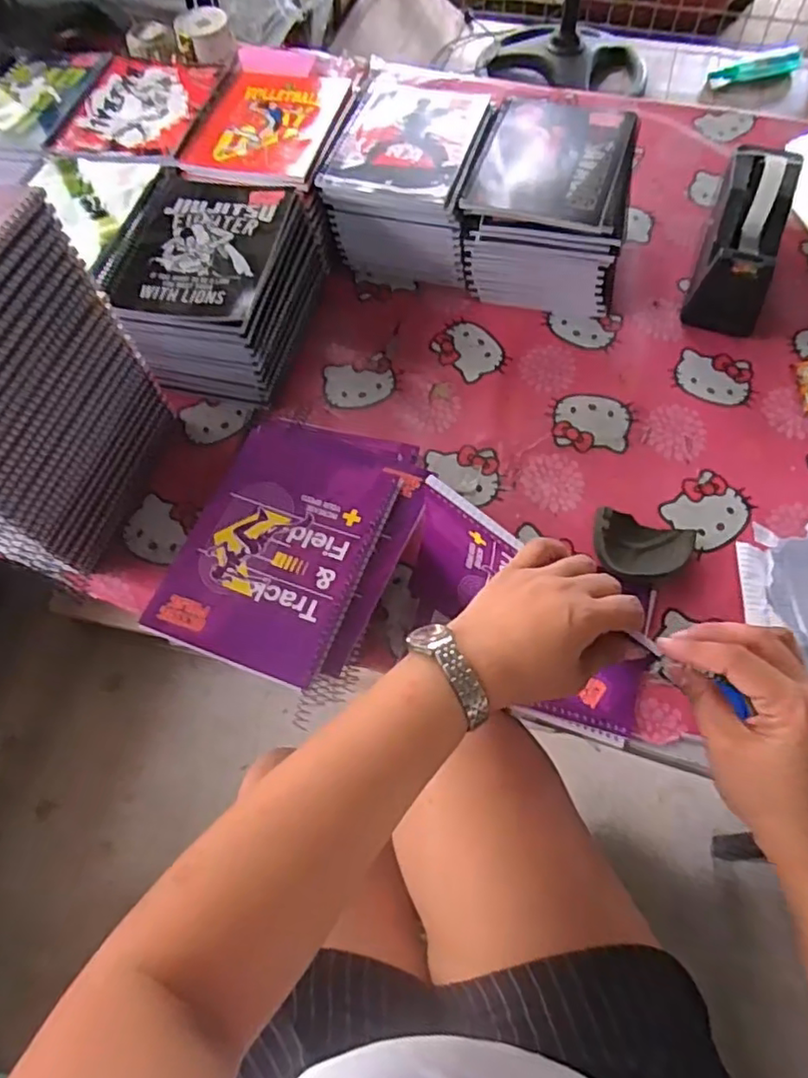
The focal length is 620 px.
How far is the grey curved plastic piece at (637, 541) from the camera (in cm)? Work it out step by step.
Edge pixels: (593, 526), (694, 553)
Actual span ≈ 9.8 cm
Apparent span = √((694 - 593)² + (553 - 526)²) = 105 px
Distance from the camera = focal length · actual span / apparent span = 620 · 9.8 / 105 = 57.9 cm
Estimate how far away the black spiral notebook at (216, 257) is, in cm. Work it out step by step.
Edge pixels: (107, 263), (294, 263)
Actual span ≈ 19.3 cm
Apparent span = 294 - 107 = 187 px
Distance from the camera = focal length · actual span / apparent span = 620 · 19.3 / 187 = 64.0 cm
